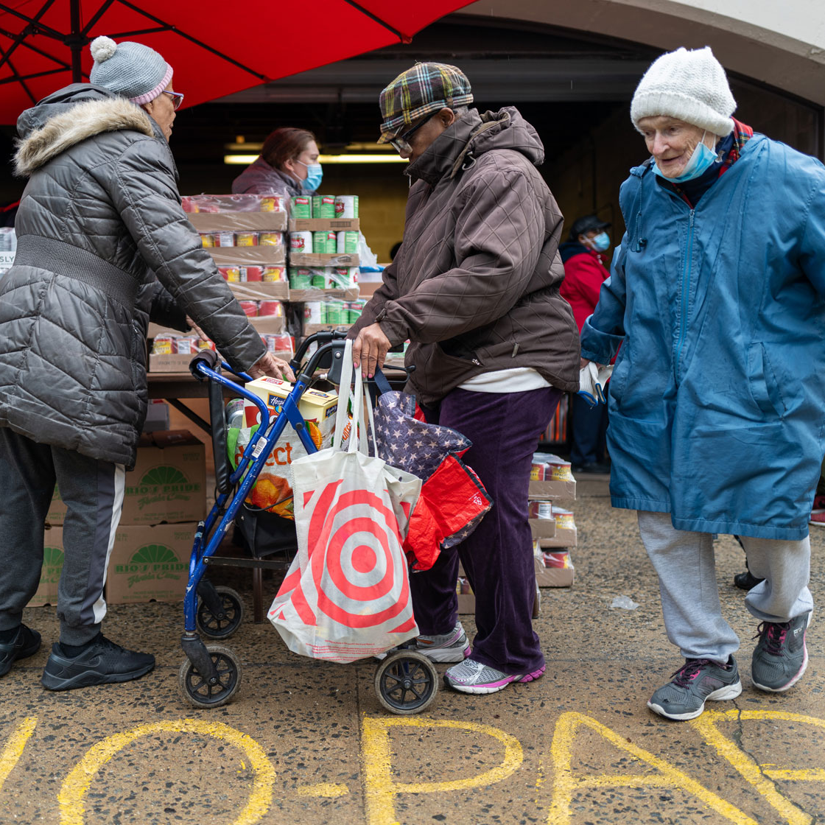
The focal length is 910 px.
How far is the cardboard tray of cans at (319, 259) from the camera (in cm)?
432.4
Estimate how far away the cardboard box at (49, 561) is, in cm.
376.8
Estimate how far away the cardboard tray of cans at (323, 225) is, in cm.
432.8
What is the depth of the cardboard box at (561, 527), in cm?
401.6
